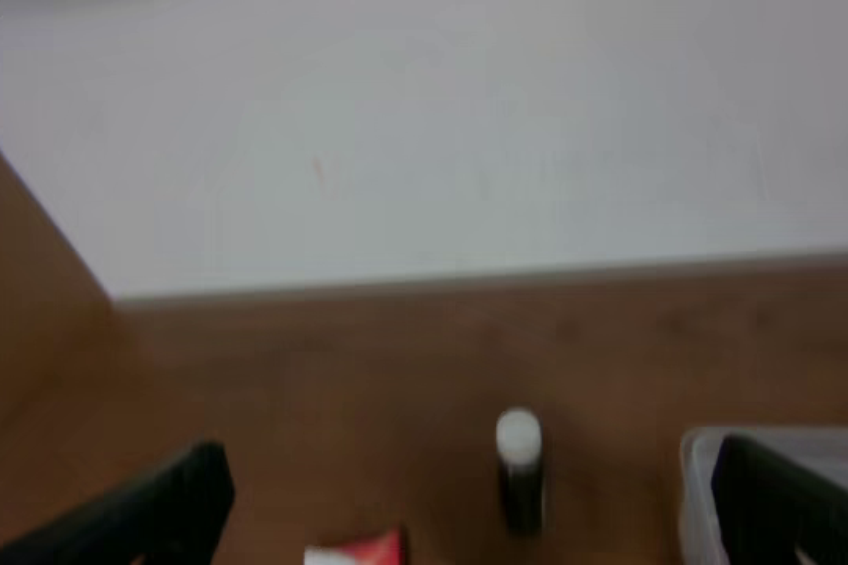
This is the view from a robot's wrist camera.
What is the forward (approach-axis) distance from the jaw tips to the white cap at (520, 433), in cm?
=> 19.1 cm.
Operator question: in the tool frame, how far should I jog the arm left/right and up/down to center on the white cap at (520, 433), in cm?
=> Right 4.1 cm; down 16.8 cm.
